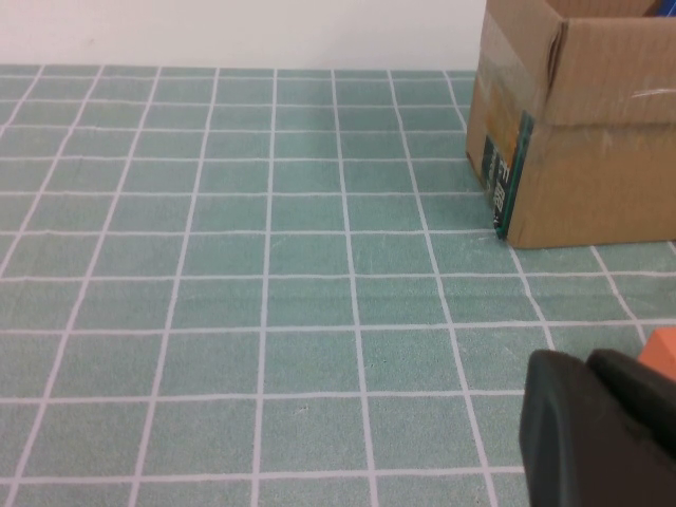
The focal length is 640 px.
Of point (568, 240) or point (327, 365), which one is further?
point (568, 240)

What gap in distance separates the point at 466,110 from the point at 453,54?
83 mm

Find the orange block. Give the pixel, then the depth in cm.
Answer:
(660,349), 27.5 cm

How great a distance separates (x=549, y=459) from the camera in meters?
0.10

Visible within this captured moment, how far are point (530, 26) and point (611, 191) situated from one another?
0.334ft

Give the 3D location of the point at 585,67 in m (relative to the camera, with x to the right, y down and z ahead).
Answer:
(0.119, -0.095, 0.305)

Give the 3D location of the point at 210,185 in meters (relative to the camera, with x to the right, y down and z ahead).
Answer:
(-0.083, -0.055, 0.429)

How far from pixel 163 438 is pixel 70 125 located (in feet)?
0.98

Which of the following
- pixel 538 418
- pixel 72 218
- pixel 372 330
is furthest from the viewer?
pixel 72 218

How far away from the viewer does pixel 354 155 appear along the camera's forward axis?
462 millimetres

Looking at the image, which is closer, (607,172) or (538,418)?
(538,418)

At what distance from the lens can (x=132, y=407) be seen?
0.29 metres

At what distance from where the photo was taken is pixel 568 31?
294 millimetres

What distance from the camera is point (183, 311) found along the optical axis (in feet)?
1.12

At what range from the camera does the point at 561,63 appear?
0.30 metres

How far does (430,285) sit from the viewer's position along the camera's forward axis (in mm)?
359

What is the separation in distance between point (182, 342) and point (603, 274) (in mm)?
237

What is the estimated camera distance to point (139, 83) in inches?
21.22
